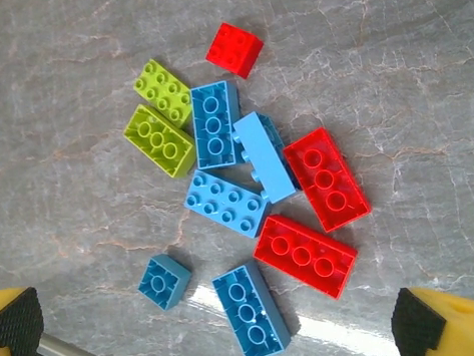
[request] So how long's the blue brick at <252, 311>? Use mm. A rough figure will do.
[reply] Best guess, 64 millimetres.
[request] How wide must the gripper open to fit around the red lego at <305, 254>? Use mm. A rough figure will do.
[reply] My estimate is 34 millimetres.
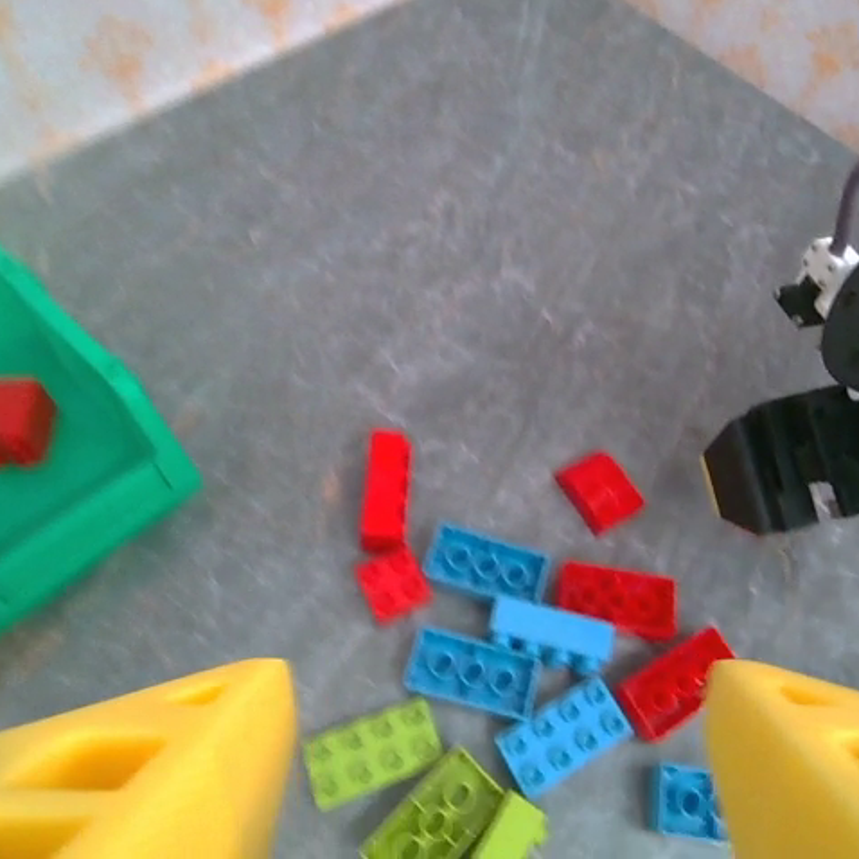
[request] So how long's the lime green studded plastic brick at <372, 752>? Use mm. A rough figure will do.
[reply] Best guess, 64 millimetres.
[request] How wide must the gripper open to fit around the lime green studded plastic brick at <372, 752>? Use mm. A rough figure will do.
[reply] My estimate is 33 millimetres.
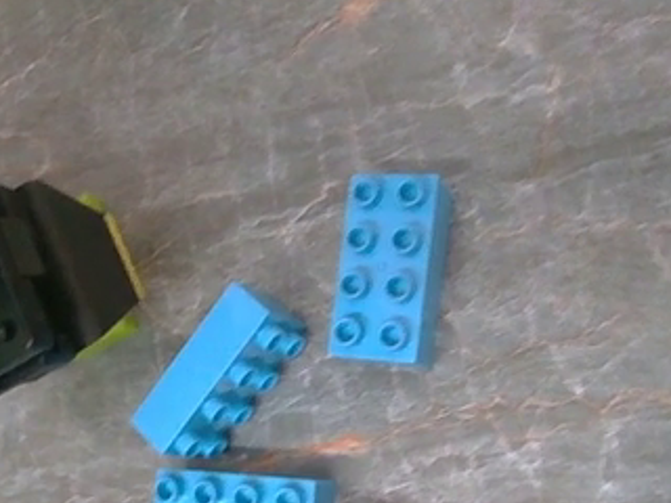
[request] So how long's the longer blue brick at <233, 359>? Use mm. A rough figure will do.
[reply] Best guess, 65 millimetres.
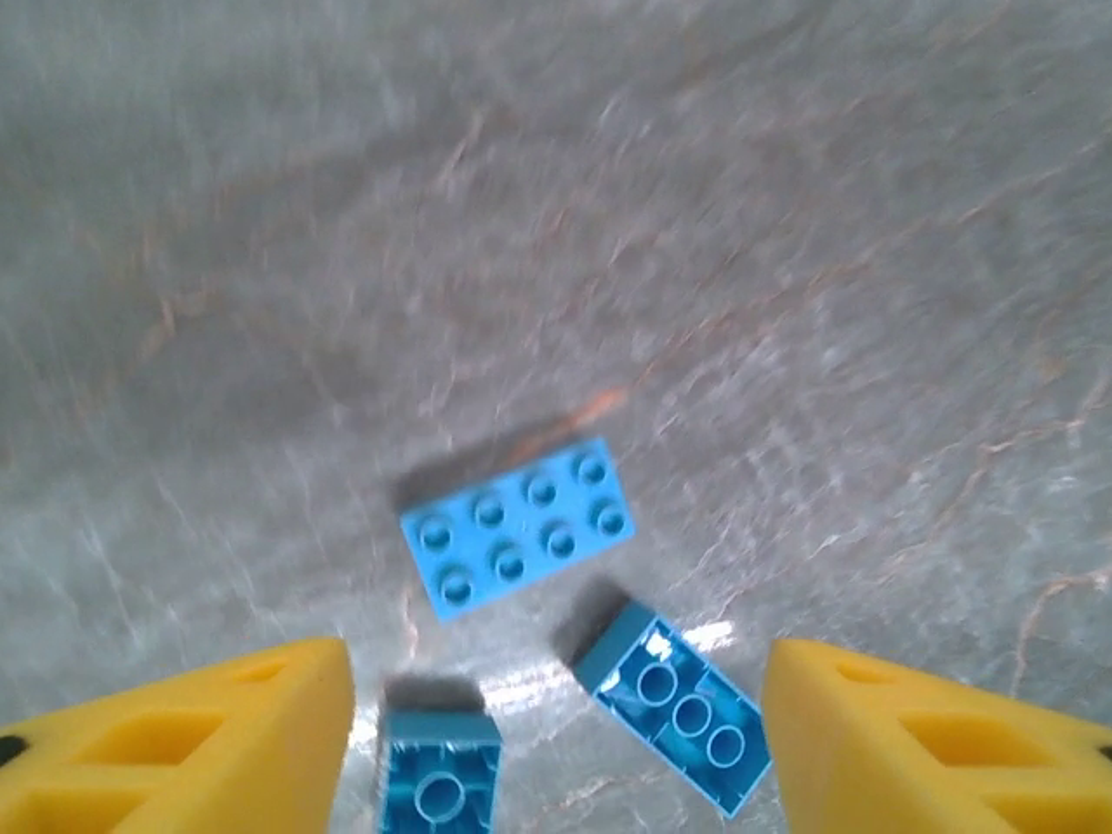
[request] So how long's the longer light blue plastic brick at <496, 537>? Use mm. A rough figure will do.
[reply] Best guess, 62 millimetres.
